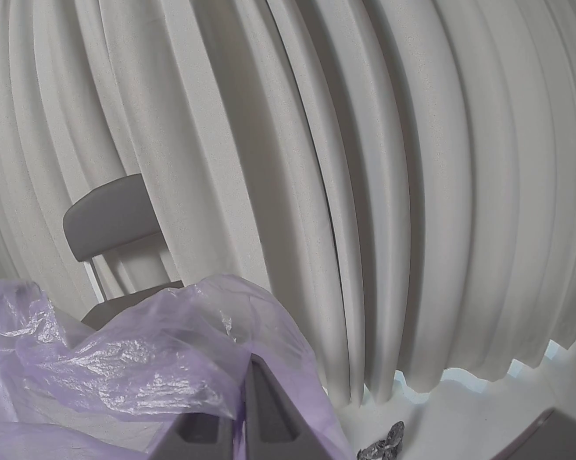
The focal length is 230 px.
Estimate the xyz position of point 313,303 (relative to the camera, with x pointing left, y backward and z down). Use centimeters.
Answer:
(-6.7, -56.1, 18.3)

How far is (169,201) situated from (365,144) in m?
0.425

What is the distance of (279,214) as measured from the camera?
1.573 ft

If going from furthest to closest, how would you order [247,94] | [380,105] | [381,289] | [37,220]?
[37,220], [381,289], [247,94], [380,105]

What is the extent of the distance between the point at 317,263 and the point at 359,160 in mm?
214

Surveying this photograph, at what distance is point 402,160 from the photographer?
1.260 feet

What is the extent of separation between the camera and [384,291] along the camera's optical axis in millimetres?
463

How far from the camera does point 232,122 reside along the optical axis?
1.244 feet

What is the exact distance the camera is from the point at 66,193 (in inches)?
22.55

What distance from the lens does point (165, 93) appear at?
0.414 meters

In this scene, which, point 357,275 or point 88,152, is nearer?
point 357,275

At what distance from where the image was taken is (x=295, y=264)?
531 mm

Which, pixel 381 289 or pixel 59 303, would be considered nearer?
pixel 381 289

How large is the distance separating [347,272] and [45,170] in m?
1.031

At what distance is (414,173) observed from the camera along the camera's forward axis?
1.442 ft

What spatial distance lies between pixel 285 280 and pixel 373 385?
1.395ft

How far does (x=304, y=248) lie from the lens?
0.520m

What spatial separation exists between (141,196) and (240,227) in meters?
0.351

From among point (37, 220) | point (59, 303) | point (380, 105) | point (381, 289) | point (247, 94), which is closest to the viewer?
point (380, 105)

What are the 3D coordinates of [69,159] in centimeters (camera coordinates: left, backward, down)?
(72.9, -52.5, -25.9)

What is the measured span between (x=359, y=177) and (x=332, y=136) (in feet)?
0.401

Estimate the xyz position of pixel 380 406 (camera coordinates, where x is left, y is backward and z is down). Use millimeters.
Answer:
(-309, -570, 522)
